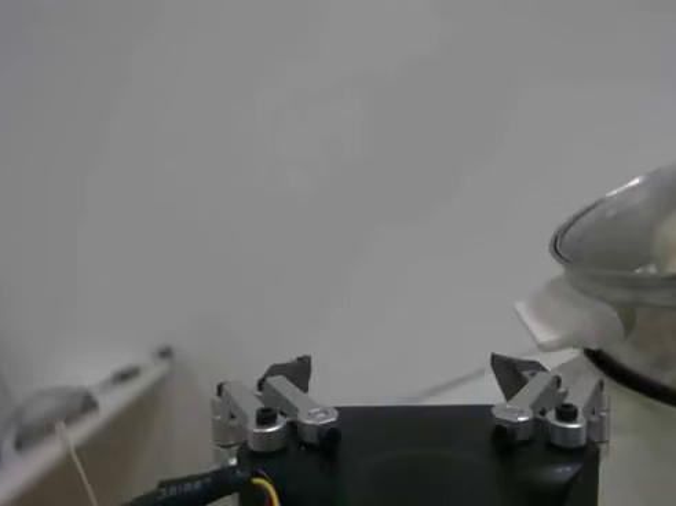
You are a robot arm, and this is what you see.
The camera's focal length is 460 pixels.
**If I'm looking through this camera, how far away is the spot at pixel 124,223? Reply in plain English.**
From where the picture was taken, the spot at pixel 124,223 is about 67.6 cm away.

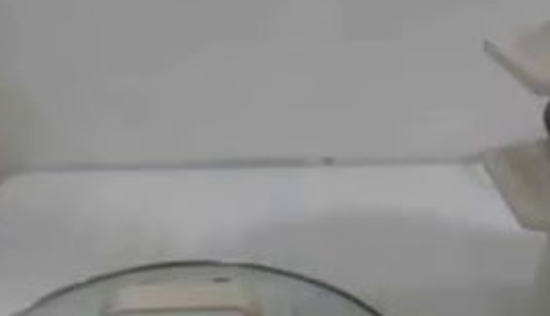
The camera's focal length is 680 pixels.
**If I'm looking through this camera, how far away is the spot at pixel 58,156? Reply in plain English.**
From where the picture was taken, the spot at pixel 58,156 is about 68.3 cm away.

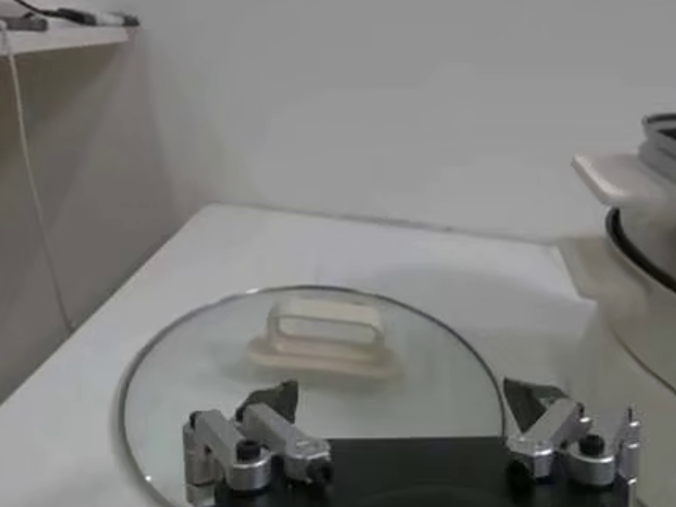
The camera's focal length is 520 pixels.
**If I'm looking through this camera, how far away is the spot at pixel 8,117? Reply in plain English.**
From where the picture was taken, the spot at pixel 8,117 is about 71.7 cm away.

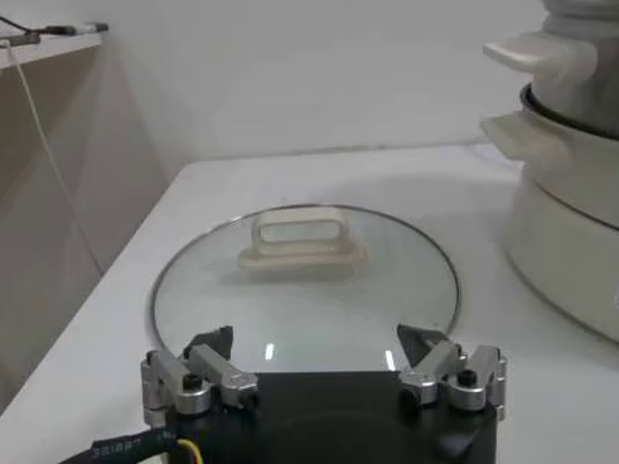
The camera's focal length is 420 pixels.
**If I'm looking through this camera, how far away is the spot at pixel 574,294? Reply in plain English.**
From where the picture was taken, the spot at pixel 574,294 is about 31.1 cm away.

